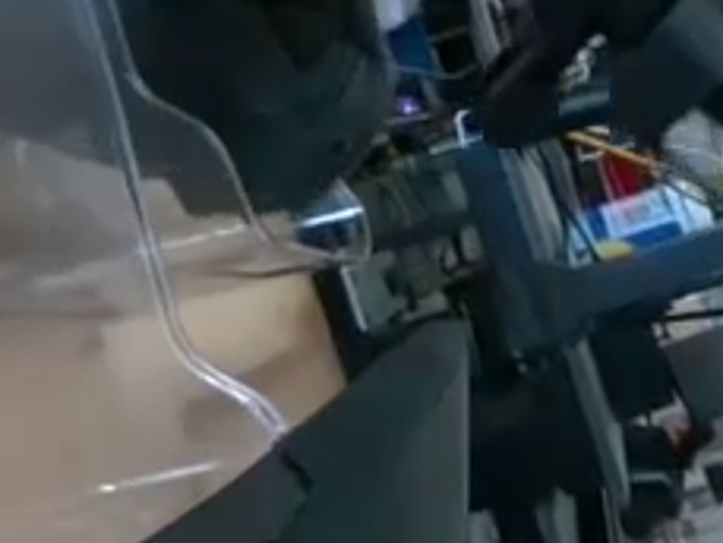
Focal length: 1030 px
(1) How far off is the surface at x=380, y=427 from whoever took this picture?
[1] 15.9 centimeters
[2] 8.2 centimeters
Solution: 2
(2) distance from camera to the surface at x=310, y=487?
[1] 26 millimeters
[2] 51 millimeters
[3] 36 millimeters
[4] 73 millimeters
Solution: 4
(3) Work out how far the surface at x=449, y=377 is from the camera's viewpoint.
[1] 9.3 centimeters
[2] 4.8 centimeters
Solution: 1
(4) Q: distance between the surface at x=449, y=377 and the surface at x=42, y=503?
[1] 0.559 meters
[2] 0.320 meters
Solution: 2
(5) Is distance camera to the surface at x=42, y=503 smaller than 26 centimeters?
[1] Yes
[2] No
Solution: 2
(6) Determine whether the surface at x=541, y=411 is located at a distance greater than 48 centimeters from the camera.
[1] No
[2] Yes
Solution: 2
